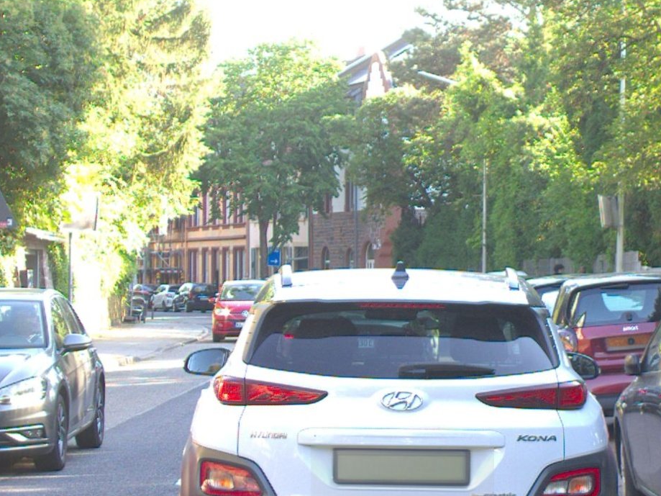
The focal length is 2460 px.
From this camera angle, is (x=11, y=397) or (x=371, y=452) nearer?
(x=371, y=452)

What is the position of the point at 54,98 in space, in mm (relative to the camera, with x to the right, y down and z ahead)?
(-4347, -2324, 38790)

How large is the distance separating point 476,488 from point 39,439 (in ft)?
32.6

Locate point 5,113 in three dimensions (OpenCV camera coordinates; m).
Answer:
(-5.19, -2.13, 39.31)

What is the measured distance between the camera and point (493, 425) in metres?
9.35

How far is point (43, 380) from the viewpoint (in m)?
19.0

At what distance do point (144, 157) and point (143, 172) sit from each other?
165 centimetres

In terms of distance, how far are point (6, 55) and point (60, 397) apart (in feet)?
66.1

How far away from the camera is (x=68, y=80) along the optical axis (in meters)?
39.7

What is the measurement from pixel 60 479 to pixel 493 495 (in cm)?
937

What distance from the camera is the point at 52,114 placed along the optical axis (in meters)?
38.7

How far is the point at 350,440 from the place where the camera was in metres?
9.32

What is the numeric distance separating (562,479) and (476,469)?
337mm

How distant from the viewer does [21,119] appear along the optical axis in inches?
1531

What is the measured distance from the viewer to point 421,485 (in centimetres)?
936

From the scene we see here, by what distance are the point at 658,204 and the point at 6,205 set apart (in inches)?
918

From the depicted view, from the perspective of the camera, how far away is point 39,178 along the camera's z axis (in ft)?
136

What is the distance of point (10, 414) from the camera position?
18530 millimetres

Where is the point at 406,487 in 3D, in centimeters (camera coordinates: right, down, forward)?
(29, 90, 930)
